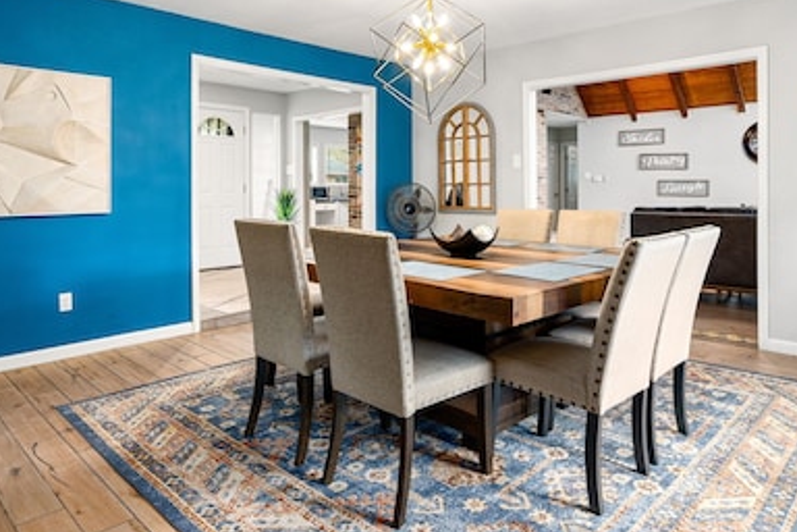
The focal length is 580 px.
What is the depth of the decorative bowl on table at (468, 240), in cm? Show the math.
Edge pixels: (430, 234), (497, 234)
Real size ≈ 31.4 cm
Size in pixels = 497 - 430 = 67 px
Distance from the camera = focal length · real size / size in pixels = 580 · 31.4 / 67 = 271.8 cm
